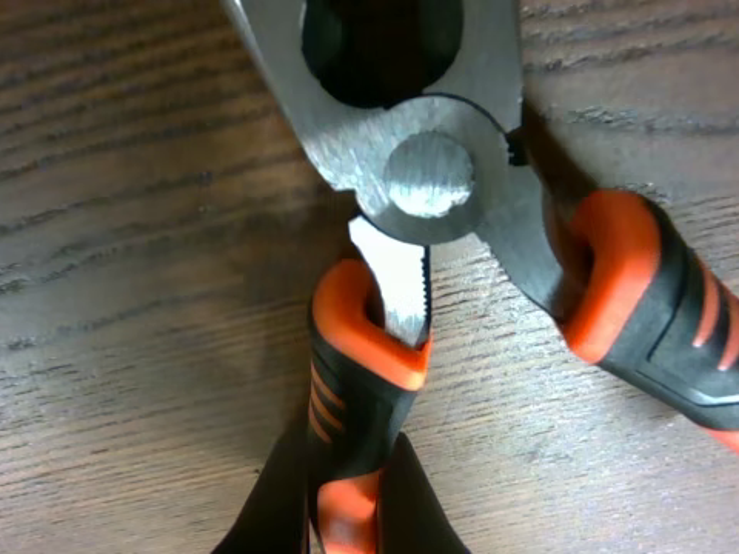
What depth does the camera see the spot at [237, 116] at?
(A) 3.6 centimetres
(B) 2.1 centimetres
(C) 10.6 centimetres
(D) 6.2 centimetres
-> D
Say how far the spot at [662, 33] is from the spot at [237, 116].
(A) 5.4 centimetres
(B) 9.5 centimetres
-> A
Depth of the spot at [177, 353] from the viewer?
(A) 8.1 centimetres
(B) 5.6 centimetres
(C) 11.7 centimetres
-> A
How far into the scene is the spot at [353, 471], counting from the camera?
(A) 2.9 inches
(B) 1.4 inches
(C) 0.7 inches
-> A
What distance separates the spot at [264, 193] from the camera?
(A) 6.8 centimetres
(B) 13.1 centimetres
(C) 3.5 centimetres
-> A
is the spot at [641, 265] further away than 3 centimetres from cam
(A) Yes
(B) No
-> A
